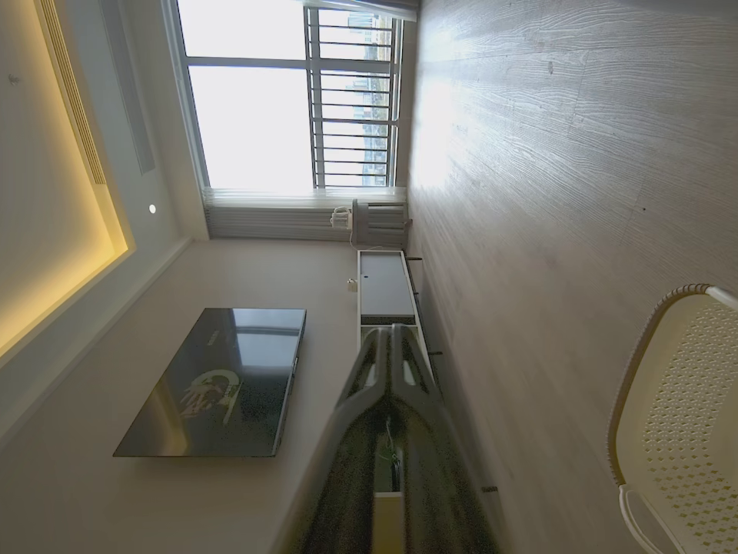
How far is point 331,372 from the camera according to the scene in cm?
212.8

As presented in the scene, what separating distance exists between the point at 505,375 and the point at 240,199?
9.856ft

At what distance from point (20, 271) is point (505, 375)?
2.75 meters

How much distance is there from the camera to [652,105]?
0.60 m

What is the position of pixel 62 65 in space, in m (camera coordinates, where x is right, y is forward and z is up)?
(-2.086, 2.588, 1.438)

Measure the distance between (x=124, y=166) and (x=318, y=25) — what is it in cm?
197.4

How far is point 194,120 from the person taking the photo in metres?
3.45

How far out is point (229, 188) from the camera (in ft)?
12.27

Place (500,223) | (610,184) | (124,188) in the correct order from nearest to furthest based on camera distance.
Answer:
(610,184), (500,223), (124,188)

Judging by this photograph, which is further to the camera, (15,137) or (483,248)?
(15,137)

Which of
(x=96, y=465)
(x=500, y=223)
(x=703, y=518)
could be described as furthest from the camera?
(x=96, y=465)

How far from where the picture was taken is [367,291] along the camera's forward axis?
7.519ft

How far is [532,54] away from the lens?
1.03 m

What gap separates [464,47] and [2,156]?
105.14 inches

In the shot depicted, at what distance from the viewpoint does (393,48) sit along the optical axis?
3.20 meters

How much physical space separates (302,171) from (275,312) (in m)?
1.69

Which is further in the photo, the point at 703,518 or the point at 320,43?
the point at 320,43

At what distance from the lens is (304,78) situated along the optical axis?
3.34 metres

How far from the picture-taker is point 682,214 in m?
0.55

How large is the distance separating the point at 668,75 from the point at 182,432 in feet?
6.83

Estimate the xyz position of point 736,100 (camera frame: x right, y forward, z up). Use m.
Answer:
(0.481, 0.455, 0.231)

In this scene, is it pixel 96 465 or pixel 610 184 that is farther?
pixel 96 465

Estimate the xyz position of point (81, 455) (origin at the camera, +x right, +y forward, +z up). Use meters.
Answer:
(-1.351, 1.811, -0.839)
